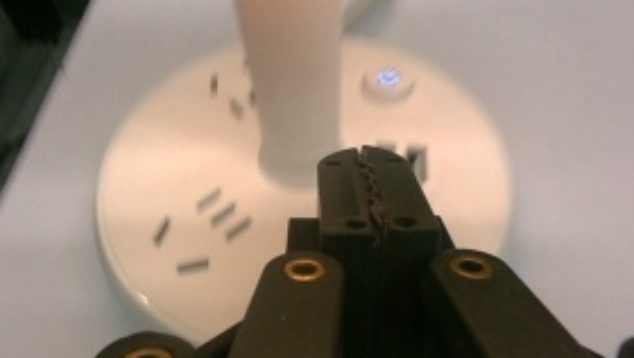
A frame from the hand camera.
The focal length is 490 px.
How far does the camera sit from the surface at (422, 125)?
Answer:
Approx. 14.8 centimeters.
How far back from the stem at (290, 39) is the surface at (175, 109) along the optical axis?
Answer:
Approx. 5.5 centimeters.
How far does the surface at (272, 39) lie from the point of view of this shot?
Answer:
Approx. 10.2 centimeters.
What depth would a depth sensor at the camera report for the surface at (73, 209)?
Answer:
Approx. 17.1 centimeters.
Please determine whether the surface at (227, 313) is closer to the camera than the surface at (392, 195). (yes/no)
Answer:
No.
